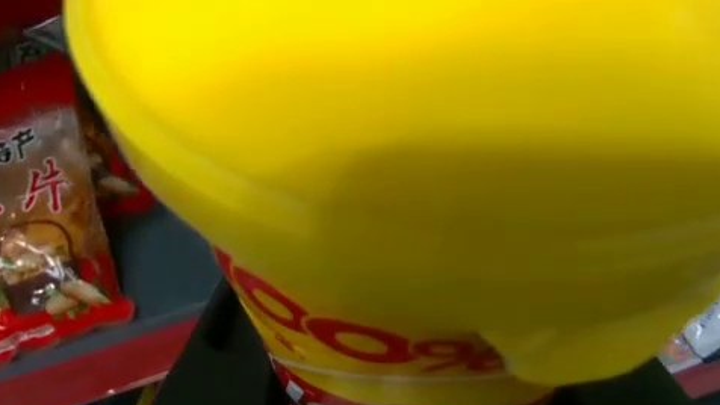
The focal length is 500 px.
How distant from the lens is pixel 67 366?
360mm

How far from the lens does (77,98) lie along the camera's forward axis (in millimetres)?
457

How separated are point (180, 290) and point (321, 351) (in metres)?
0.354

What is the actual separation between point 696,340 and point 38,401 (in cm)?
75.2

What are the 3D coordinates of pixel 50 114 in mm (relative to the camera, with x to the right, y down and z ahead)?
(-273, -78, 433)

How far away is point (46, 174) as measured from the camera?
406 mm

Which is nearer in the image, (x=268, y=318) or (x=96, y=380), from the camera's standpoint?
(x=268, y=318)

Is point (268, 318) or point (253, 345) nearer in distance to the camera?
point (268, 318)

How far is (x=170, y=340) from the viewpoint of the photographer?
0.354 m

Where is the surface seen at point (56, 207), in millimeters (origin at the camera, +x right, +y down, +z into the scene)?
(-244, 4, 393)

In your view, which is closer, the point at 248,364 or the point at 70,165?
the point at 248,364

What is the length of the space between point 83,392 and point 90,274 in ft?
0.291

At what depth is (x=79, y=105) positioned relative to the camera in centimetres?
46.0

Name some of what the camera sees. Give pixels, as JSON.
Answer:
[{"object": "red chip can", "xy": [451, 136]}]

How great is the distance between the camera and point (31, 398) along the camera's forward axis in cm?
36.7

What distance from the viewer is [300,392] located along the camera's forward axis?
7.2 cm

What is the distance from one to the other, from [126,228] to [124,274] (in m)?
0.069

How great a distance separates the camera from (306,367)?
0.063 metres
